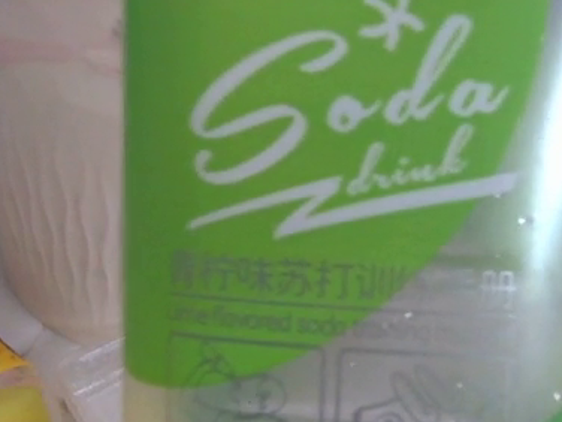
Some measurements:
The distance between the lens and the spot at (106, 307) is 36 centimetres.
In the depth comparison of the spot at (63, 150) and the spot at (112, 394), the closer one is the spot at (63, 150).
The distance from the camera to the spot at (23, 205) is 31 centimetres.
The distance between the lens and the spot at (62, 151) is 27 centimetres.
The distance from the camera to the spot at (115, 231) comes out to 30 centimetres.
